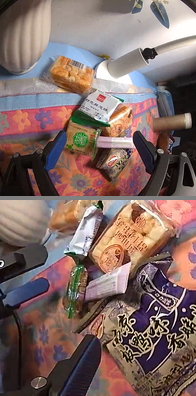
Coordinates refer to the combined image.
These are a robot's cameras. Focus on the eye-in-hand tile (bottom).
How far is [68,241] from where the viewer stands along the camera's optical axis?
30.4 cm

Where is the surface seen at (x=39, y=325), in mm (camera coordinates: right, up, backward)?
(-89, -40, -326)

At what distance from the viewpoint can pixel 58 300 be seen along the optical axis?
0.988ft

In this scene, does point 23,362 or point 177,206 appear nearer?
point 177,206

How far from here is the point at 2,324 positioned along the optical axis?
40.6 centimetres

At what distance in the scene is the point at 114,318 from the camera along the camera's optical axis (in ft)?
0.600

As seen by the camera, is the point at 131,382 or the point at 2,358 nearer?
the point at 131,382

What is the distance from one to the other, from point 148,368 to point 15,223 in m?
0.274

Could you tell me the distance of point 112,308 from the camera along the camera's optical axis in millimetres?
191

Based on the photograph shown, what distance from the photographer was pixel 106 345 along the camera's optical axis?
19.8cm

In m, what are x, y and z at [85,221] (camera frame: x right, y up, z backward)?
(-0.015, 0.075, -0.216)

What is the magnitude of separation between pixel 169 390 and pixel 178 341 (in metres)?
0.052

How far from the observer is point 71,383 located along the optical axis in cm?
8.7

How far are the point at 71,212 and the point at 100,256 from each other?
0.094 metres

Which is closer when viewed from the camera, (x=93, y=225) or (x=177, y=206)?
(x=177, y=206)

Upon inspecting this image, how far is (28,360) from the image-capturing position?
335 millimetres

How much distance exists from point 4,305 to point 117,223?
0.162 m
